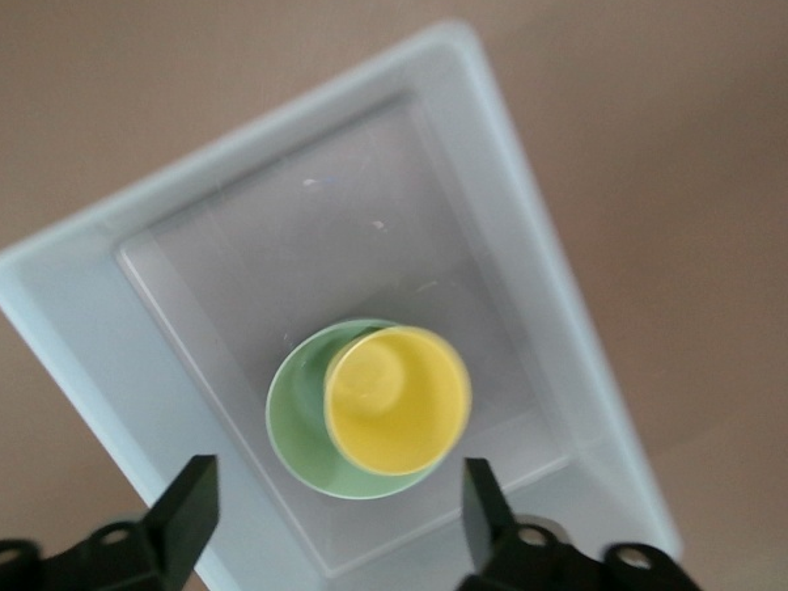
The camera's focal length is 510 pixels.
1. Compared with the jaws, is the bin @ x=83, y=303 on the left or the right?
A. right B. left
B
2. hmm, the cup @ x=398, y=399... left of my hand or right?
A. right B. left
A
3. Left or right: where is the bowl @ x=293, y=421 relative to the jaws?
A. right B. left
B
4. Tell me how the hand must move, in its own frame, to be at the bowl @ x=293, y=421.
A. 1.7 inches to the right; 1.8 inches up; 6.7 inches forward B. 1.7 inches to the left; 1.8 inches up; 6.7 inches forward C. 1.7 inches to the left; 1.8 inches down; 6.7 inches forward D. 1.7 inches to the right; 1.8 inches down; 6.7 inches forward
C
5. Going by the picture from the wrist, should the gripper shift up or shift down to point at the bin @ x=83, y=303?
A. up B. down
A
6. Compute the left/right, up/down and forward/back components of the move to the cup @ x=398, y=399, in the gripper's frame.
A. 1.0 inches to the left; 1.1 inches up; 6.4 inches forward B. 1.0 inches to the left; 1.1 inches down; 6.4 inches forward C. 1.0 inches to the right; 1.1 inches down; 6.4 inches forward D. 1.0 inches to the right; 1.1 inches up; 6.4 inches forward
C
